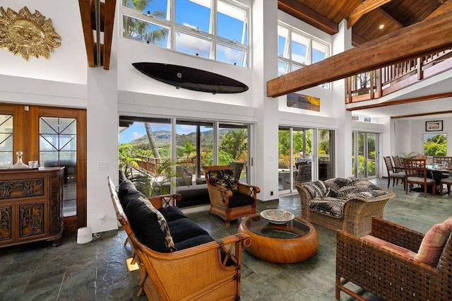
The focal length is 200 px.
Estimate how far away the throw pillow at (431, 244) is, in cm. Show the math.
Edge pixels: (444, 222), (425, 264)
Actual size ≈ 32.7 cm
Apparent size = √((444 − 425)² + (264 − 222)²) = 46 px
Distance from the camera = focal length × actual size ÷ apparent size = 200 × 32.7 ÷ 46 = 142.2 cm
